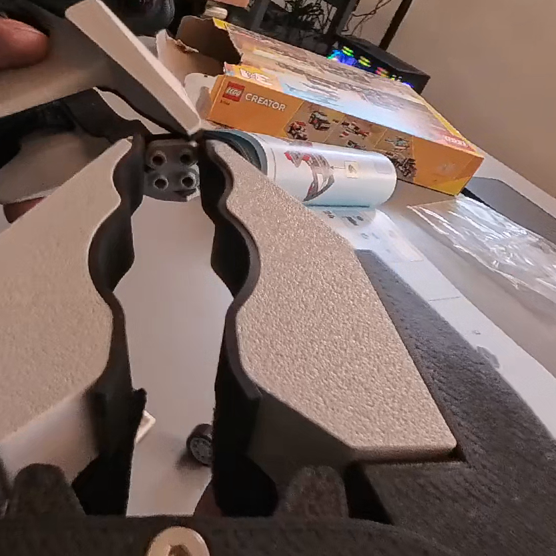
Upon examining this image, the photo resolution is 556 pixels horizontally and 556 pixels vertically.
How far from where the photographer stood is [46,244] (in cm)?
8.9

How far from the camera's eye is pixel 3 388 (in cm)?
6.8

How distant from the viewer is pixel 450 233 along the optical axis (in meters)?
0.476

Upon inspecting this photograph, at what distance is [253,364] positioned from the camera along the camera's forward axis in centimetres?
7.8

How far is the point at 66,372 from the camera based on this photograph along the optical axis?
0.233 feet

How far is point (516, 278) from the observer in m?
0.453

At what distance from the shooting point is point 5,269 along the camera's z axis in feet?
0.272
